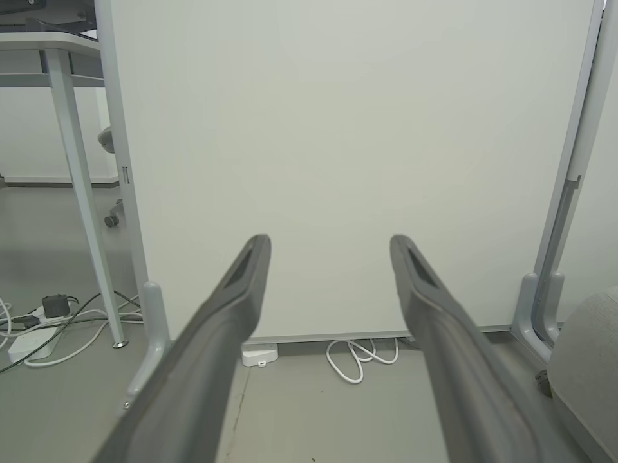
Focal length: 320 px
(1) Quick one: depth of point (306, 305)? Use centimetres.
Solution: 80.7
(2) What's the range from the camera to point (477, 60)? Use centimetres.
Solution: 61.1
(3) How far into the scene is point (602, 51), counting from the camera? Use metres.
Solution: 0.602
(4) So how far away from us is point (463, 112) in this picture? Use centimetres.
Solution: 64.8
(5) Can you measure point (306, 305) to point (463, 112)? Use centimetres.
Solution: 58.6
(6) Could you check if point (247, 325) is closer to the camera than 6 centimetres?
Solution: no
